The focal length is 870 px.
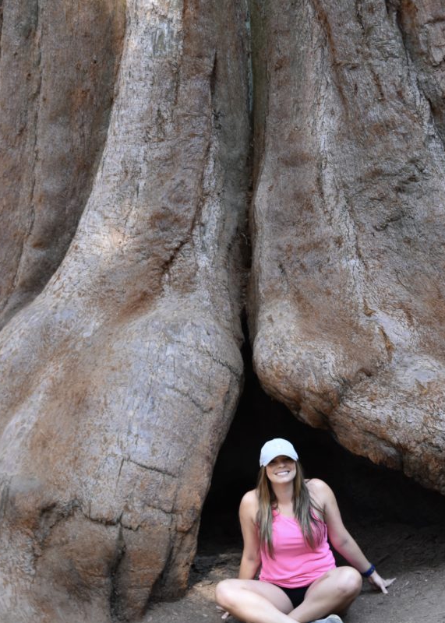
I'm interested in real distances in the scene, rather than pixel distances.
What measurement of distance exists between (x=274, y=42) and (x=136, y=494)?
2.67 meters

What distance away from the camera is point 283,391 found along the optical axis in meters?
4.22

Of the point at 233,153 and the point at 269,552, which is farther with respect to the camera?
the point at 233,153

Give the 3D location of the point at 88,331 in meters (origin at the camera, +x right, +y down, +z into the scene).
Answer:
(-0.69, 0.10, 4.54)

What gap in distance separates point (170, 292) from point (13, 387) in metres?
0.94

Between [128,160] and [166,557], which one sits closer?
[166,557]

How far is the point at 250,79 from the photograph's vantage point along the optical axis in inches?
206

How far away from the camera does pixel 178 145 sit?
4.90 m

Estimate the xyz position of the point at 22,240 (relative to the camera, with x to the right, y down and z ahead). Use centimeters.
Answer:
(-122, -43, 532)

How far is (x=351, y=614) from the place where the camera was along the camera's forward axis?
387 centimetres

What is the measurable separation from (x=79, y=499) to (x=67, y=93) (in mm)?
2575

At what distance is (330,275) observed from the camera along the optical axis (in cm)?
446

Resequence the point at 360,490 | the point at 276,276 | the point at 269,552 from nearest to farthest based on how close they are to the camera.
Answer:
the point at 269,552 → the point at 276,276 → the point at 360,490

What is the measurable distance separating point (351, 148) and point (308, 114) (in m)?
0.33

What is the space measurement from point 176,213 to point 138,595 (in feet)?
6.56

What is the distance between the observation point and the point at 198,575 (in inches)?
182

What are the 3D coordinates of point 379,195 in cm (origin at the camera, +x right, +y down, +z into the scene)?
(82, -60, 451)

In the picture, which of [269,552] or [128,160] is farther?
[128,160]

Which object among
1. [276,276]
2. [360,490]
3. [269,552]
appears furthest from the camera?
[360,490]

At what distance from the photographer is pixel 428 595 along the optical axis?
3.88 metres

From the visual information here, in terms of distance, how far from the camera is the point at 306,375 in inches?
163

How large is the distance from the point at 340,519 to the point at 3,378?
6.04 feet

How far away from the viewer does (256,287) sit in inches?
186
